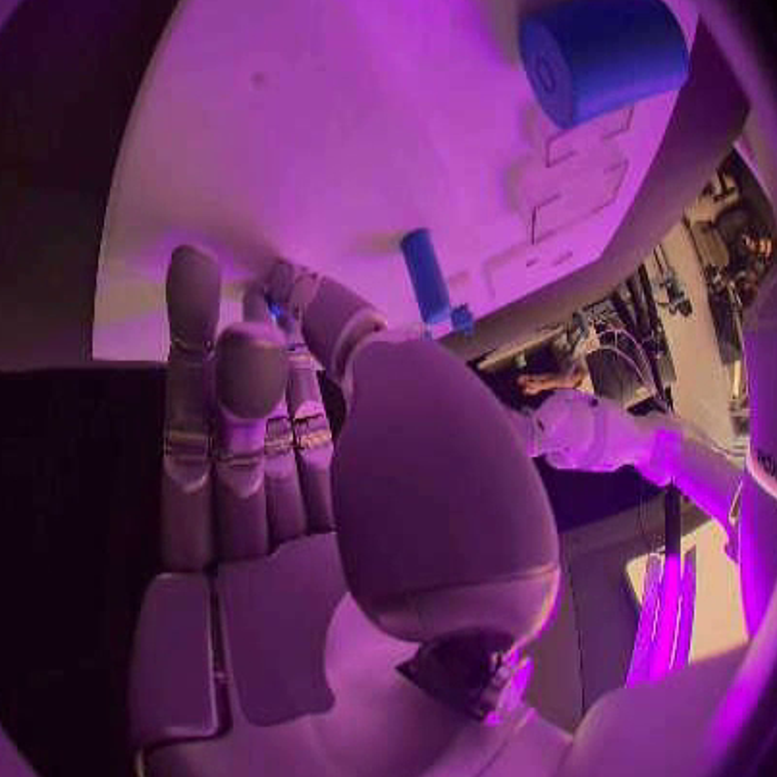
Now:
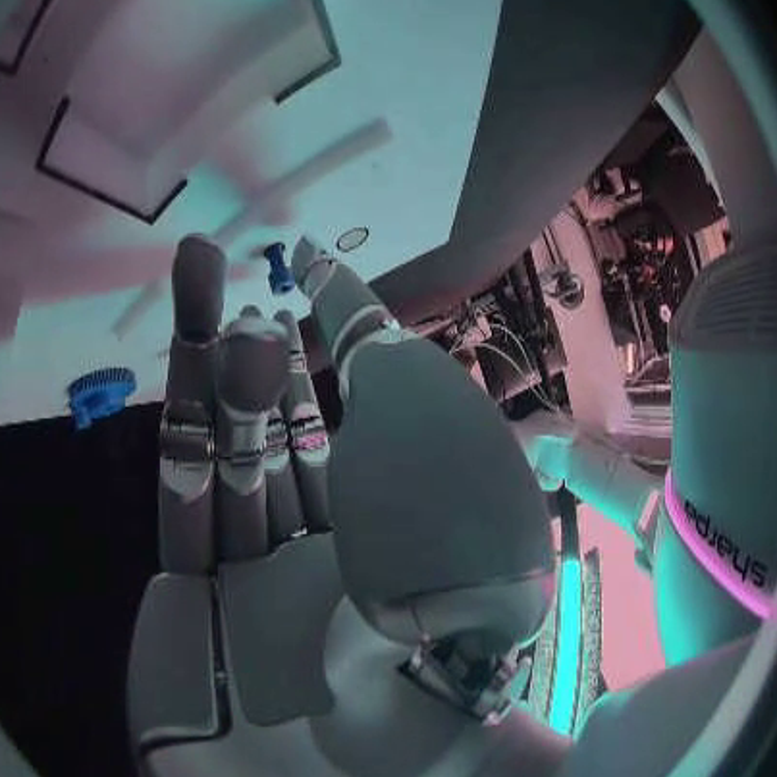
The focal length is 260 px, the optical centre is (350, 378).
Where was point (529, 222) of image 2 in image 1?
[647, 242]
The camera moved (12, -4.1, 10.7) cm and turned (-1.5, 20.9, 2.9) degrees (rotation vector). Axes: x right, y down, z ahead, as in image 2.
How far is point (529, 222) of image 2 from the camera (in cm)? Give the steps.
Same point in image 1: (647, 242)
Lens distortion: too large to triangulate
Estimated depth: about 26.3 cm
